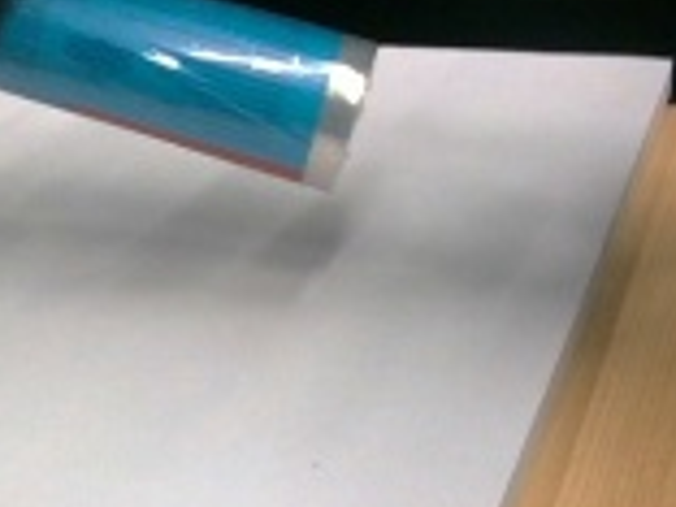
> Locate a blue tube and estimate the distance from the camera (centimetres). Return JSON.
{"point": [6, 23], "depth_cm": 33.2}
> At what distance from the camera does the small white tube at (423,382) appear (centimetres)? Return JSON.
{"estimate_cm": null}
